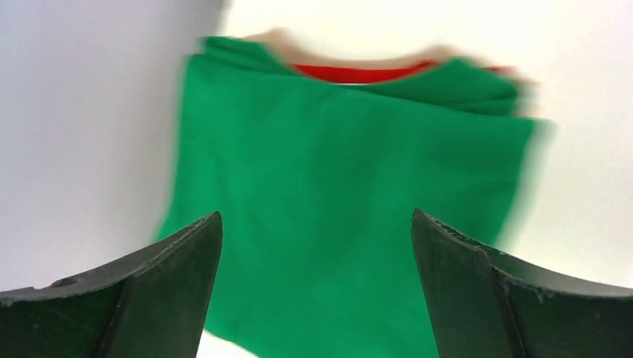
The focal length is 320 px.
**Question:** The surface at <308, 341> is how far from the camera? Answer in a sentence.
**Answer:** The z-distance from the camera to the surface at <308, 341> is 25.2 cm.

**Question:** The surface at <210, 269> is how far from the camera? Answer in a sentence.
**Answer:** The z-distance from the camera to the surface at <210, 269> is 13.0 cm.

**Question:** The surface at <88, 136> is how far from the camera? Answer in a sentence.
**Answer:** The z-distance from the camera to the surface at <88, 136> is 28.2 cm.

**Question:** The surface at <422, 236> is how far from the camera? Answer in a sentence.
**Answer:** The z-distance from the camera to the surface at <422, 236> is 13.3 cm.

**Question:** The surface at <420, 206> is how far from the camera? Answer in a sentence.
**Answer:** The z-distance from the camera to the surface at <420, 206> is 22.6 cm.

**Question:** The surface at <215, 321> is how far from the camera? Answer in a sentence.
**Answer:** The z-distance from the camera to the surface at <215, 321> is 27.7 cm.

